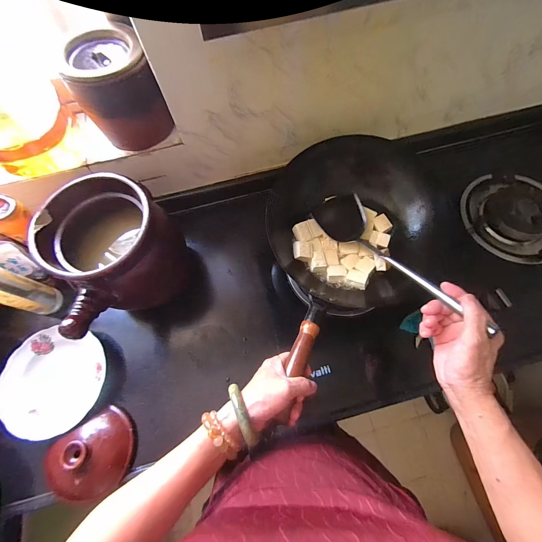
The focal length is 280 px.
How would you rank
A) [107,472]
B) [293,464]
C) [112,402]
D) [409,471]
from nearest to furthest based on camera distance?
[293,464] → [107,472] → [112,402] → [409,471]

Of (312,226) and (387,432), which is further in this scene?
(387,432)

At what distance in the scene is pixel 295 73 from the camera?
0.473 m

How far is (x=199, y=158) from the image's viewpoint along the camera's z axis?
0.599m

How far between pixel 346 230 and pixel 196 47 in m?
0.399

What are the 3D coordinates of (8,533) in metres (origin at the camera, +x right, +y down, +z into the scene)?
(-0.455, 0.454, 0.482)

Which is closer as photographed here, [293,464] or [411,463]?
[293,464]

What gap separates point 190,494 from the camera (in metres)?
0.324

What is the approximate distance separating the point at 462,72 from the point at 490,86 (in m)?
0.114

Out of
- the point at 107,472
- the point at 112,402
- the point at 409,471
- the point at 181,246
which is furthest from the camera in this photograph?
the point at 409,471

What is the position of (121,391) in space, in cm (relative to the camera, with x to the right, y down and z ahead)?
(-30.0, 24.1, 55.8)

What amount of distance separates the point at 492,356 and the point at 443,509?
47.45 inches

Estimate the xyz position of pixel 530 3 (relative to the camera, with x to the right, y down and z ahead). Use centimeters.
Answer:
(46.2, -47.6, 49.6)

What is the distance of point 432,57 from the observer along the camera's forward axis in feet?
1.735

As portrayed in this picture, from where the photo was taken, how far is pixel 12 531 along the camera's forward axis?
1.609ft

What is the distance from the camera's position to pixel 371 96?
1.862 ft

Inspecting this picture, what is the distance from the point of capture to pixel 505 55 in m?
0.578

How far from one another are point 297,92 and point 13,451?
0.821m

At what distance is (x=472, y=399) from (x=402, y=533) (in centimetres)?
21.0

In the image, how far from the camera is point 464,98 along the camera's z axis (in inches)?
25.47

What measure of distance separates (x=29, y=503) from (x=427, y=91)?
110.1 cm

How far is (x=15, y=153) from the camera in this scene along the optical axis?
0.494 meters
